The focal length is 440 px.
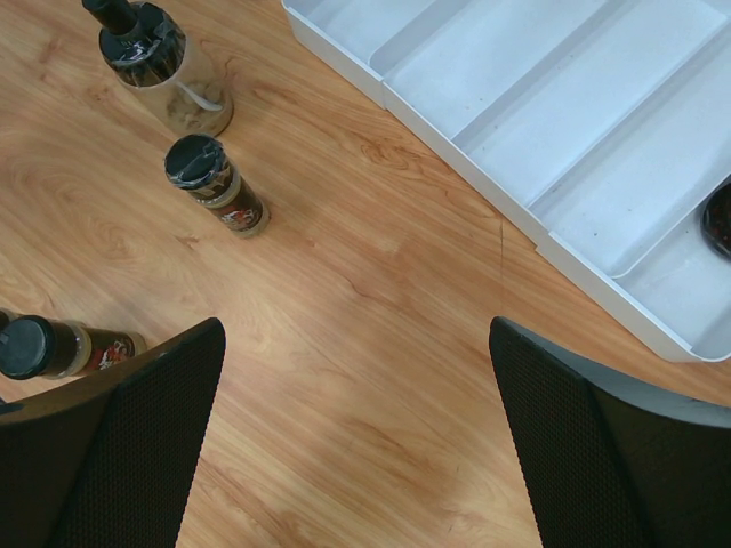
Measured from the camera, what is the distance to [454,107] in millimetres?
386

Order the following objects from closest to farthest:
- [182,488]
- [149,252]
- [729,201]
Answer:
[182,488]
[729,201]
[149,252]

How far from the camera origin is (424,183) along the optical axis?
37.9cm

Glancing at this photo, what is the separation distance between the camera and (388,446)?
0.333 m

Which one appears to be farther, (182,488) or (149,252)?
(149,252)

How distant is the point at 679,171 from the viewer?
0.349 meters

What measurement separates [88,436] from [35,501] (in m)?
0.013

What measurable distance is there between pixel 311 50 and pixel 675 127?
32.5 cm

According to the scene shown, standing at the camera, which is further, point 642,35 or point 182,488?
point 642,35

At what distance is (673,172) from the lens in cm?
34.9

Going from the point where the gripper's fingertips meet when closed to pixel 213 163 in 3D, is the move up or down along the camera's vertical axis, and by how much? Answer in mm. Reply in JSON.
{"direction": "up", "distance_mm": 91}

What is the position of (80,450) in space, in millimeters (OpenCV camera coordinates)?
(-47, 30, 74)

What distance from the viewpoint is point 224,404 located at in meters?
0.356

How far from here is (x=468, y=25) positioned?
40.4 cm

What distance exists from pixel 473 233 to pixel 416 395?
13.8 centimetres

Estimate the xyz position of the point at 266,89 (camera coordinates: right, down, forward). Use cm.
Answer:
(-9.0, -17.4, 42.1)

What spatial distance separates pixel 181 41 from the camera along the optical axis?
329 millimetres

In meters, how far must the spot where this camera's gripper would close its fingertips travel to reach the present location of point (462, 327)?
0.215

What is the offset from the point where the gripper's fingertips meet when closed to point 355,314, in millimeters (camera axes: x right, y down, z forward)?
(-3, 14, 211)

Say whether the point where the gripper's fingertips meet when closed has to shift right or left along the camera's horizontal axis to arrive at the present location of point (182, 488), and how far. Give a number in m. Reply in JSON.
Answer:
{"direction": "left", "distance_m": 0.046}

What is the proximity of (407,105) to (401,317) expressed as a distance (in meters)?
0.170

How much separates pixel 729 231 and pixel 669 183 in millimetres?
60

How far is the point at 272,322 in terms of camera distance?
0.367 meters

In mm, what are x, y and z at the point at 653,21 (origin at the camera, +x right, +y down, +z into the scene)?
(256, -219, 382)

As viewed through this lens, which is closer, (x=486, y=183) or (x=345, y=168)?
(x=486, y=183)

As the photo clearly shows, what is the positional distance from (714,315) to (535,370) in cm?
30.1

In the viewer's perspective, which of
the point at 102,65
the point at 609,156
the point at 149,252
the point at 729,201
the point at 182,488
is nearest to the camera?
the point at 182,488
